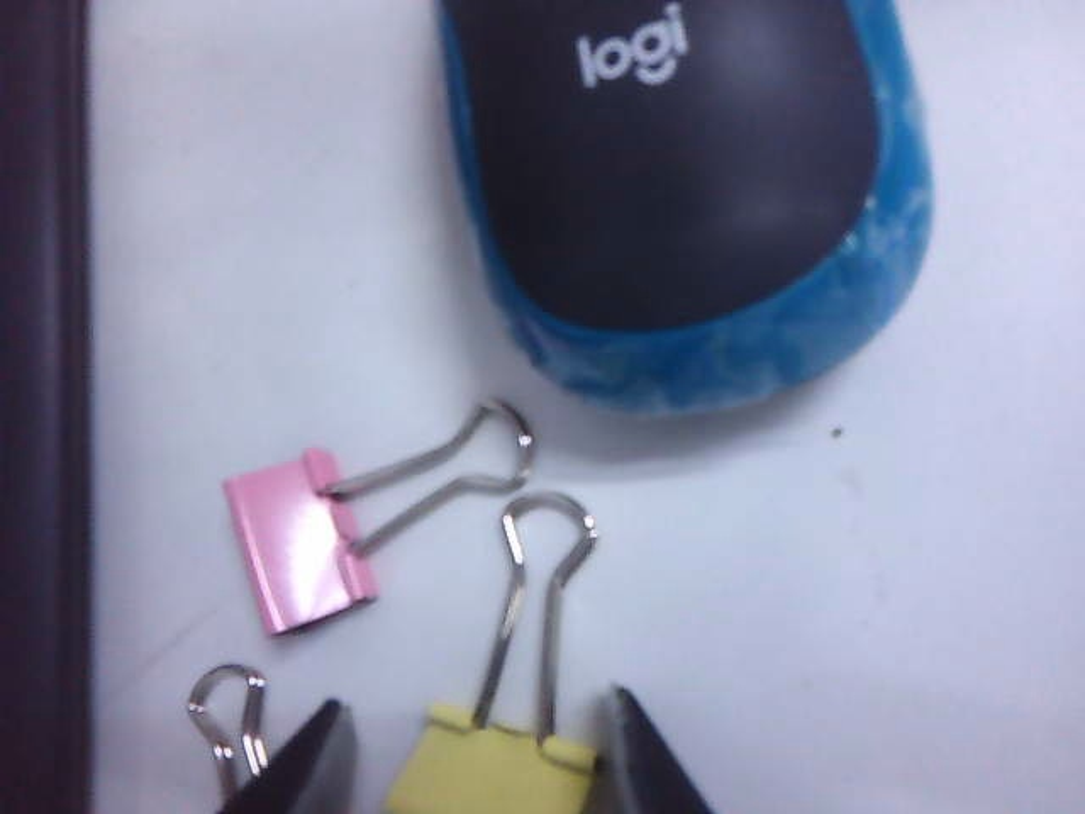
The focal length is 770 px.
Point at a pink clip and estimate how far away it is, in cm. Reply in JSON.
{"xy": [295, 533], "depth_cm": 12.0}
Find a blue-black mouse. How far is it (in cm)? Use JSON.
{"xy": [699, 173], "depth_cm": 7.6}
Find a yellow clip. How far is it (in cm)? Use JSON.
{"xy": [468, 767], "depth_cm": 10.5}
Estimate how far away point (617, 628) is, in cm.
10.8
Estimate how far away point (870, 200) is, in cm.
7.8
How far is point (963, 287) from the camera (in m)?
0.10
